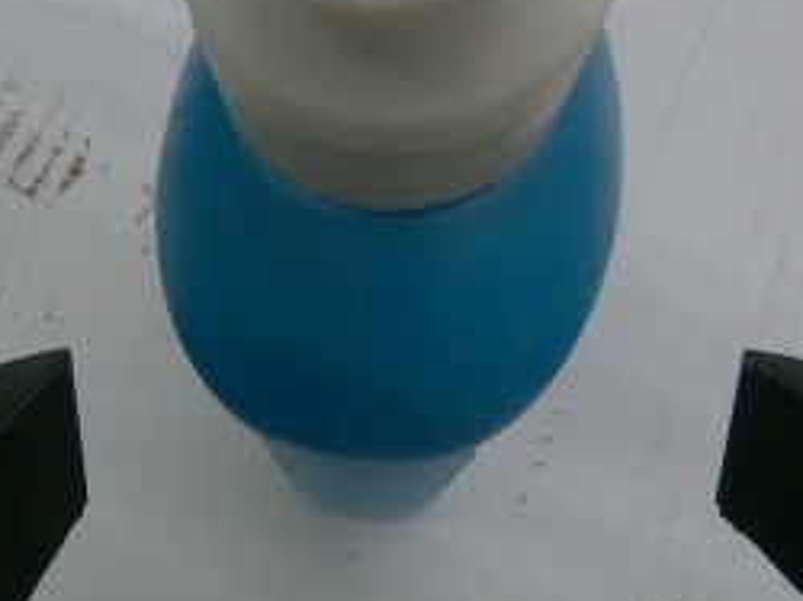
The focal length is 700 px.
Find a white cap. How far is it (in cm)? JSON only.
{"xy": [396, 56], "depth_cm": 4.3}
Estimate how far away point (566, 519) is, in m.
0.218
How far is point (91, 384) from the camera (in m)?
0.239
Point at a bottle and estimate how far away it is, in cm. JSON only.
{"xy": [393, 155], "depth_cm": 5.0}
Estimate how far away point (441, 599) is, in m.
0.214
